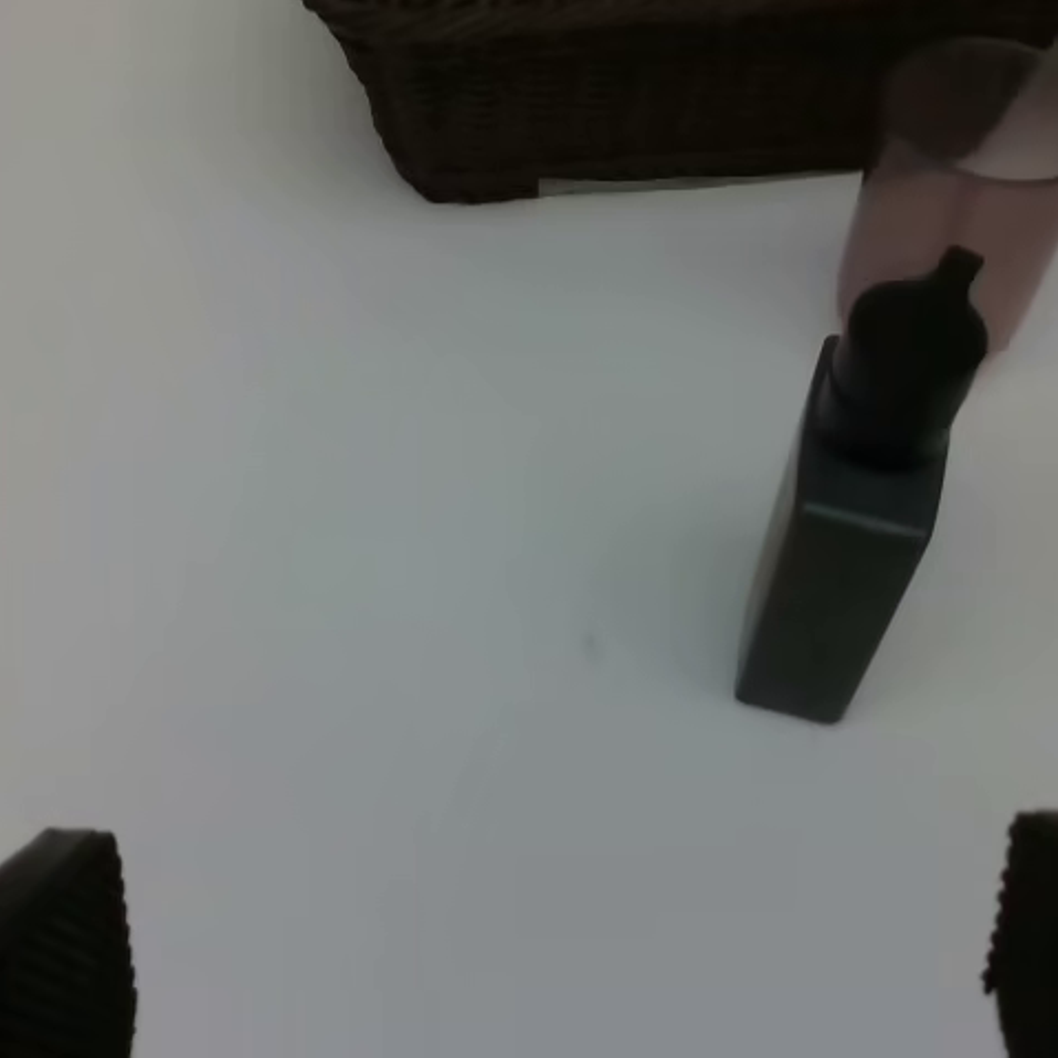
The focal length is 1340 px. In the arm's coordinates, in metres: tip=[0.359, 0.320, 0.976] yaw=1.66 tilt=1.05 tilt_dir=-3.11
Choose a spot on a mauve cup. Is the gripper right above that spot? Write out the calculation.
Mauve cup: pixel (992, 131)
Going straight down, the gripper lands: below the picture
Offset right in the picture ≈ 0.166 m
Offset up in the picture ≈ 0.323 m
Picture right, in the arm's axes = (cos(yaw), sin(yaw)) = (cos(1.66), sin(1.66)) = (-0.089, 0.996)
Picture up, in the arm's axes = (-sin(yaw), cos(yaw)) = (-0.996, -0.089)
Move = offset right * picture right + offset up * picture up = 0.166 * (-0.089, 0.996) + 0.323 * (-0.996, -0.089) = (-0.336, 0.137) m
New position = tip + move = (0.359, 0.320) + (-0.336, 0.137) = (0.023, 0.457) m
Distance to move = sqrt((-0.336)^2 + 0.137^2) = 0.363 m
Lined up (within 0.02 m)? 0.363 >= 0.02, so no
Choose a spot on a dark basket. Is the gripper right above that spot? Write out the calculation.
Dark basket: pixel (502, 96)
Going straight down, the gripper lands: below the picture
Offset right in the picture ≈ 0.006 m
Offset up in the picture ≈ 0.354 m
Picture right, in the arm's axes = (cos(yaw), sin(yaw)) = (cos(1.66), sin(1.66)) = (-0.089, 0.996)
Picture up, in the arm's axes = (-sin(yaw), cos(yaw)) = (-0.996, -0.089)
Move = offset right * picture right + offset up * picture up = 0.006 * (-0.089, 0.996) + 0.354 * (-0.996, -0.089) = (-0.353, -0.026) m
New position = tip + move = (0.359, 0.320) + (-0.353, -0.026) = (0.006, 0.294) m
Distance to move = sqrt((-0.353)^2 + (-0.026)^2) = 0.354 m
Lined up (within 0.02 m)? 0.354 >= 0.02, so no
